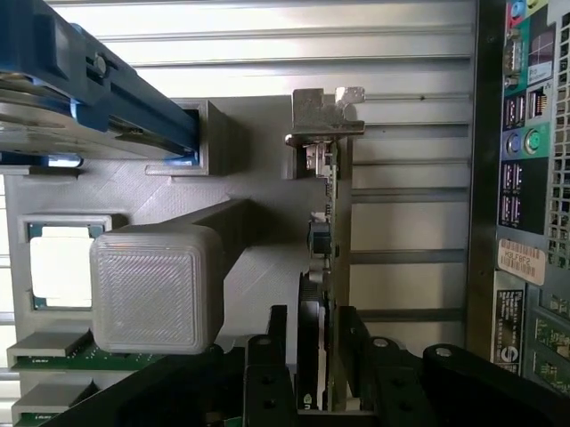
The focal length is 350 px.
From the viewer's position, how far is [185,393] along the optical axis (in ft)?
0.293

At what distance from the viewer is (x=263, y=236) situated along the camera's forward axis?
0.718ft

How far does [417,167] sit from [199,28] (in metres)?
0.161

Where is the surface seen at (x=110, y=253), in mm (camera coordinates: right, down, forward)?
(-38, 8, 77)

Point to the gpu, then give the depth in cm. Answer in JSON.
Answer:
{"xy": [325, 241], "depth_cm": 14.3}

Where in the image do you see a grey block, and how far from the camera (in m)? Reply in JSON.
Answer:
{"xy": [156, 288], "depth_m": 0.078}

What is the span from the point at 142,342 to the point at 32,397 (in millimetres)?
204

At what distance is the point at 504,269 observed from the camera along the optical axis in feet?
0.646

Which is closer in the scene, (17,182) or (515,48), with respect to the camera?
(515,48)

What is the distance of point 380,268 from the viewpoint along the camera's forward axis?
0.742 ft

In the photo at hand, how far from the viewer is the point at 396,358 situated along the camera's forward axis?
3.86 inches

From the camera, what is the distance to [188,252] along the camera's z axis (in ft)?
0.255

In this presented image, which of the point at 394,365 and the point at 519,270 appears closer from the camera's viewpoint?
the point at 394,365

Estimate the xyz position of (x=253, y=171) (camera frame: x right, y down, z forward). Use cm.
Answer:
(-1.9, -2.8, 21.5)

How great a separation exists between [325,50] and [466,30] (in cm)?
8.5

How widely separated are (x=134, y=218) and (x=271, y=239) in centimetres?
8.7

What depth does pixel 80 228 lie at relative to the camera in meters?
0.209

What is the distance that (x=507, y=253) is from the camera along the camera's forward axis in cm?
19.3

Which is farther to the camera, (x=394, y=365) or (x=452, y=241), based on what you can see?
(x=452, y=241)

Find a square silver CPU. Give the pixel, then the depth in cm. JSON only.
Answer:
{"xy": [58, 268], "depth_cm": 20.9}
